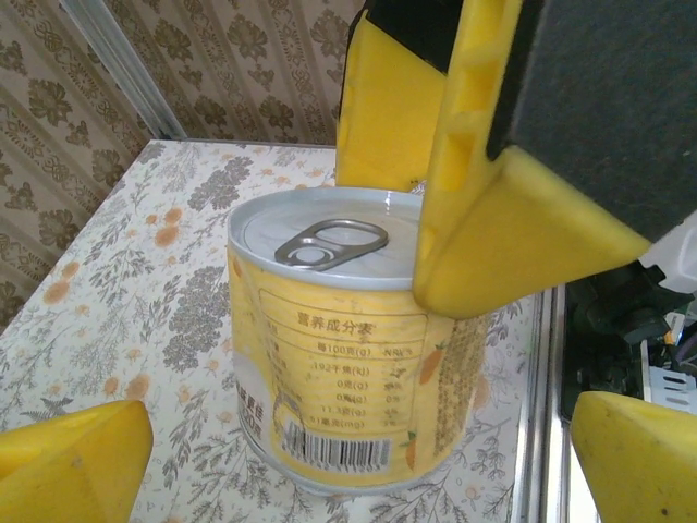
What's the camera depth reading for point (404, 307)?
3.5 in.
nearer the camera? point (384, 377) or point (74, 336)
Point (384, 377).
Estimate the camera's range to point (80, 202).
28.1 in.
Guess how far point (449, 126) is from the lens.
3.0 in.
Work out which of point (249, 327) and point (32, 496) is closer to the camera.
Point (32, 496).
